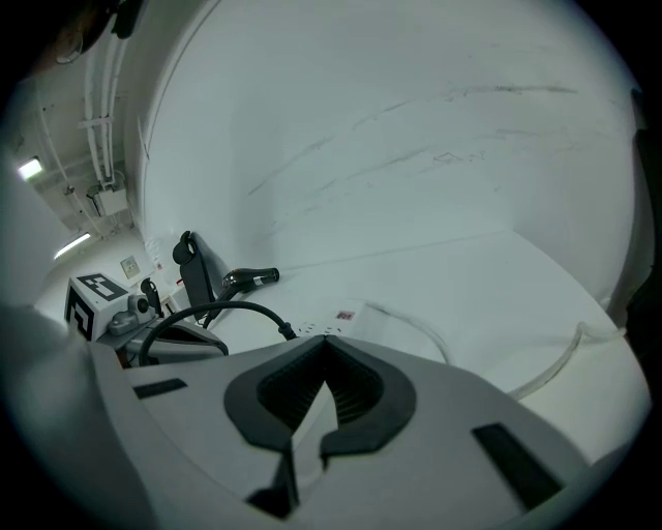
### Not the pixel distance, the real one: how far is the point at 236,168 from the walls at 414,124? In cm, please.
54.1

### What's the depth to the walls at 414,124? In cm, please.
22.9

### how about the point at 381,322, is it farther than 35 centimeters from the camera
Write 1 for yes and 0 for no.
0

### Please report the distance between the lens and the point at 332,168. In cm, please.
34.0

